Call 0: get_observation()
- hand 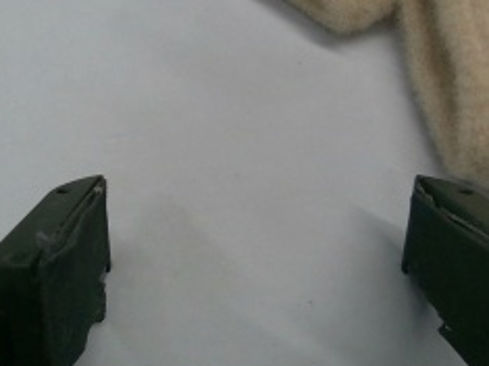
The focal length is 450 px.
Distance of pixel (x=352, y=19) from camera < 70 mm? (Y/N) N
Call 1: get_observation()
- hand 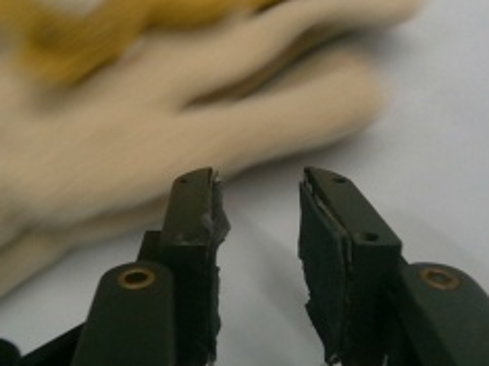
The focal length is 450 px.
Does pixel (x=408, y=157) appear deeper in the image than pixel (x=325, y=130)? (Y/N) Y
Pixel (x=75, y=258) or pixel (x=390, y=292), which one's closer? pixel (x=390, y=292)
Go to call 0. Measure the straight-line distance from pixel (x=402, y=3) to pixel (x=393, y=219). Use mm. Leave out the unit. 70
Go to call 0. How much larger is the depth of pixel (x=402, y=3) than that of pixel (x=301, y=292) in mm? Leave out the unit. 25
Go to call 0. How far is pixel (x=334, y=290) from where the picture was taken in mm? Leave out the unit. 110
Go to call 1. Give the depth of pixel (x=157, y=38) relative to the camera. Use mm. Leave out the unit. 147
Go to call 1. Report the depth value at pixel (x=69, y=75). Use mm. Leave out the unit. 137
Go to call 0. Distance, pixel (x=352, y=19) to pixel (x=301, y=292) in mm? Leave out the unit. 81
